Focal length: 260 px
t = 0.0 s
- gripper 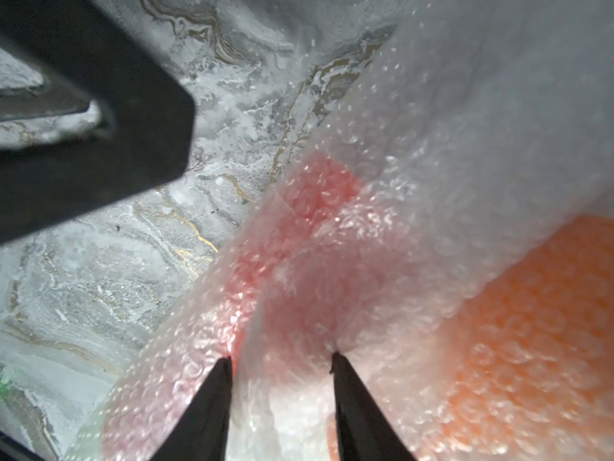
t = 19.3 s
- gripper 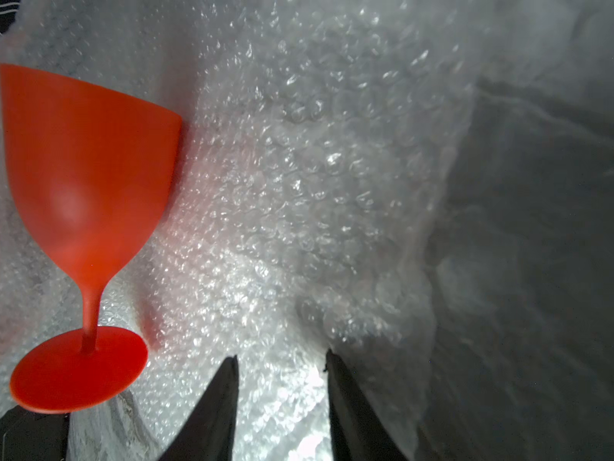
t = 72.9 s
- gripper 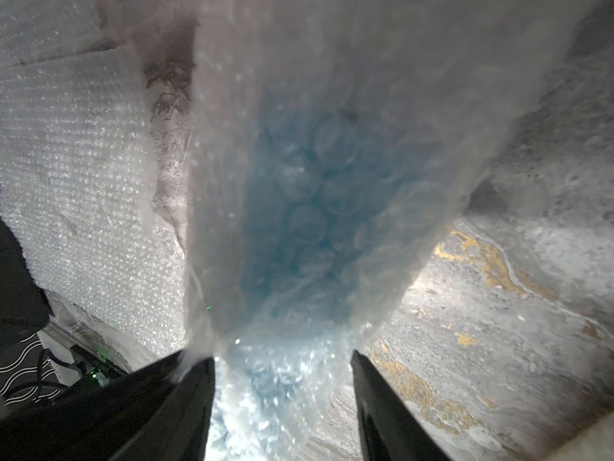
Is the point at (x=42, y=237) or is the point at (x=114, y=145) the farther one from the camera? point at (x=42, y=237)
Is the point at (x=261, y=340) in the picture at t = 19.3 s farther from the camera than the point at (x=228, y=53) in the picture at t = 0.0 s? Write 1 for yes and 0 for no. 0
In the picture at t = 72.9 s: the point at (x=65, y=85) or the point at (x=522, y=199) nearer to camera point at (x=522, y=199)
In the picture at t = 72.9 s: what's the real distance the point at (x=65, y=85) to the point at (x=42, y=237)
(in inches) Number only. 9.7
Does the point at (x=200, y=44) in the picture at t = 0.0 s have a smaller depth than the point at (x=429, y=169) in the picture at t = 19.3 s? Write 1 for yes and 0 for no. 0
